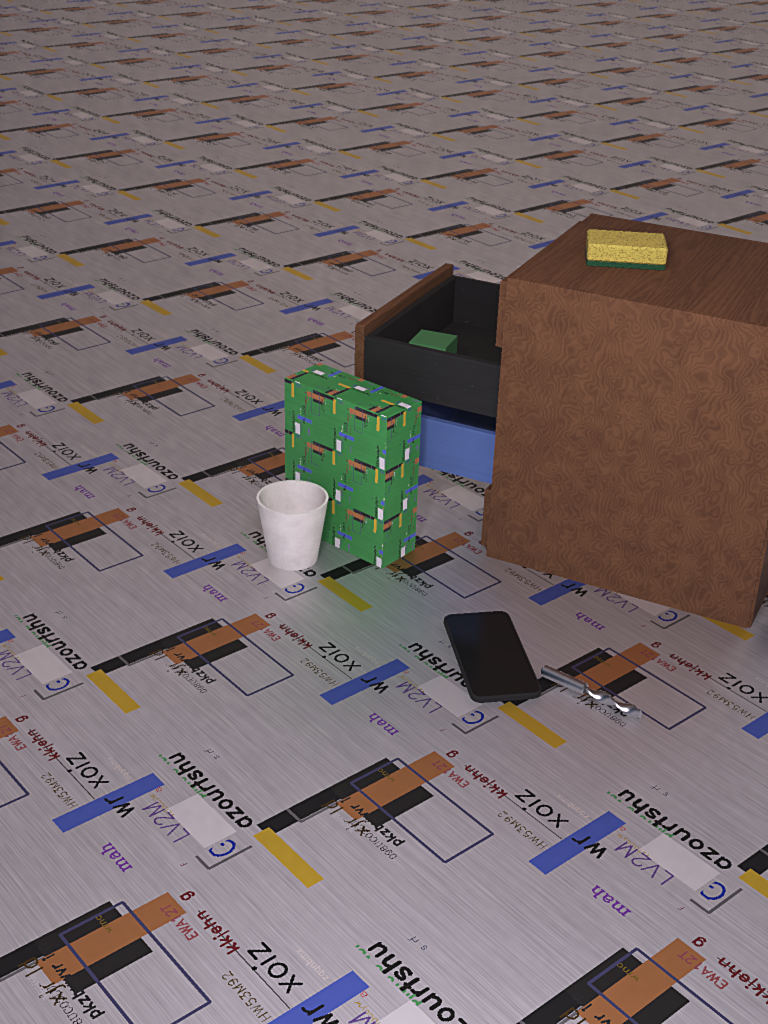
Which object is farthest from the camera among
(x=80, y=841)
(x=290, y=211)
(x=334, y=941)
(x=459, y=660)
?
(x=290, y=211)

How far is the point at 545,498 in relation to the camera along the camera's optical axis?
61.89 inches

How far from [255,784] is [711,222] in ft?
6.518

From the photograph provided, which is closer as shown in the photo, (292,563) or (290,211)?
(292,563)

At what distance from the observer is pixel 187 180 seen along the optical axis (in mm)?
3025

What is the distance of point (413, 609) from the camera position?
5.051 ft

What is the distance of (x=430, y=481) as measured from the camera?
1.811 m

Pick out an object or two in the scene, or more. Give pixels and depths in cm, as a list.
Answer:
- box (356, 459): 157.3 cm

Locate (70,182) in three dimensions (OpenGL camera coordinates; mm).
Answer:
(-692, 727, -2985)

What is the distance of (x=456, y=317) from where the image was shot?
71.53 inches

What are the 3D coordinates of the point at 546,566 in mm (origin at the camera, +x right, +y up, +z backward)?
(194, -65, -1612)

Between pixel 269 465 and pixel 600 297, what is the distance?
1.910 feet

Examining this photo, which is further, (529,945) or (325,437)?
(325,437)

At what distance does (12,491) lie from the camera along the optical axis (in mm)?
1754

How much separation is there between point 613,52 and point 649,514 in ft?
11.041

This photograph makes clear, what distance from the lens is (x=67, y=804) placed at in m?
1.241

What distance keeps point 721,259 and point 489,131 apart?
2073 mm

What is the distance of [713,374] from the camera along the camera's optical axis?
1412 mm
